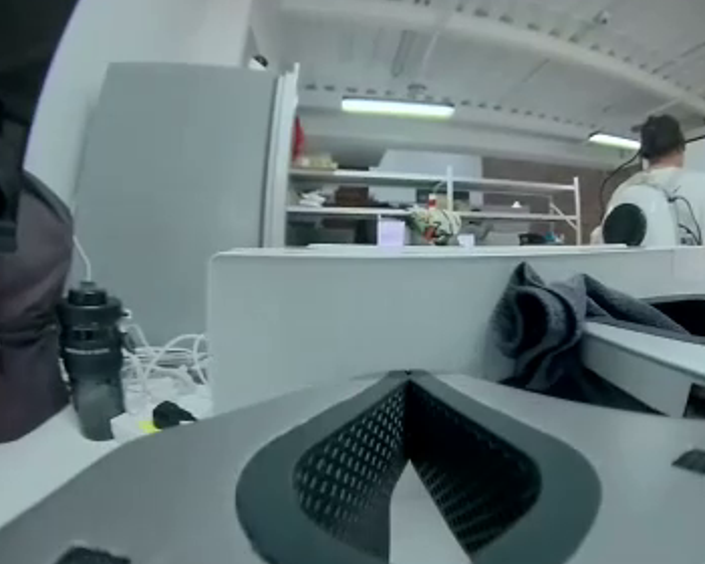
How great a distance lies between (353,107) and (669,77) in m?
3.780

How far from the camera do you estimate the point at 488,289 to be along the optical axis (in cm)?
15.8

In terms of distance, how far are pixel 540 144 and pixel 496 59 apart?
1666mm

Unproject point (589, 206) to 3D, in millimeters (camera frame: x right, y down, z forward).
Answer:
(3451, -990, 3523)

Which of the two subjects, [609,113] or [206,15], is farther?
[609,113]

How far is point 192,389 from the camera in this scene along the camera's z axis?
0.460m

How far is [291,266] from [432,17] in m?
2.620

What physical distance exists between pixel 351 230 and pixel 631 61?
141.08 inches

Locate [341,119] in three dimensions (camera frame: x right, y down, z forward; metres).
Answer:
(-0.190, -1.996, 3.442)

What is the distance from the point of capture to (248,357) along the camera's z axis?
0.155 meters

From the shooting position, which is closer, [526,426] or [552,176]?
[526,426]

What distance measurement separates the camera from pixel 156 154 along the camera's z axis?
2.213 ft

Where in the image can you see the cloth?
(548,313)

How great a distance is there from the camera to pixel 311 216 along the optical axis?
3.491 meters

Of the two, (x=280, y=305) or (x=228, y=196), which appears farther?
(x=228, y=196)

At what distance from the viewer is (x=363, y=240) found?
344.8cm

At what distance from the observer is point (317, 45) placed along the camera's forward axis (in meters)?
2.342

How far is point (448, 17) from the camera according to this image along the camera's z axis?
1580 millimetres
